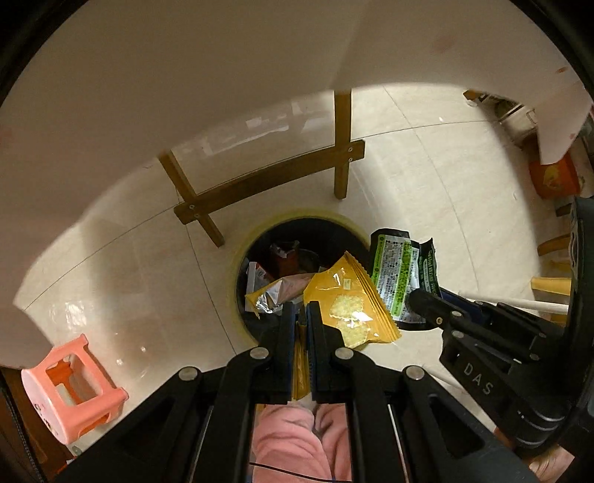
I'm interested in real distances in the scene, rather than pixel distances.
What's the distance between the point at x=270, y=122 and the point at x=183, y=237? 41.5 centimetres
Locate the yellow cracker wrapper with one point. x=349, y=301
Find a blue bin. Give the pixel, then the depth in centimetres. No blue bin in view, so I can't say.
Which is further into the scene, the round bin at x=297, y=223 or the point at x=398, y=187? the point at x=398, y=187
